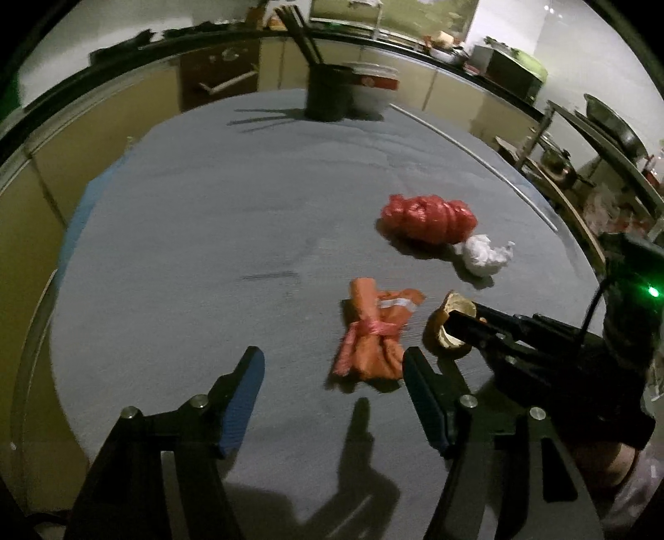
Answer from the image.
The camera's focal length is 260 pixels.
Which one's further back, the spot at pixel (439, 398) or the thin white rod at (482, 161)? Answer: The thin white rod at (482, 161).
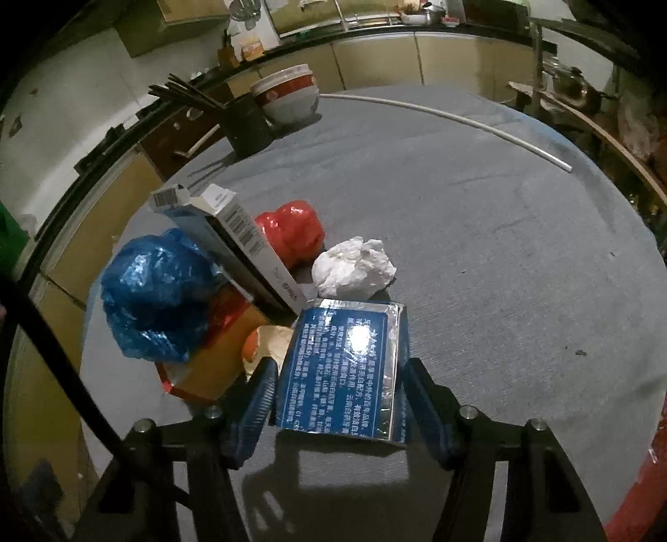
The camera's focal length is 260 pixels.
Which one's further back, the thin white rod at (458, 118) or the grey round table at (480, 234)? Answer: The thin white rod.
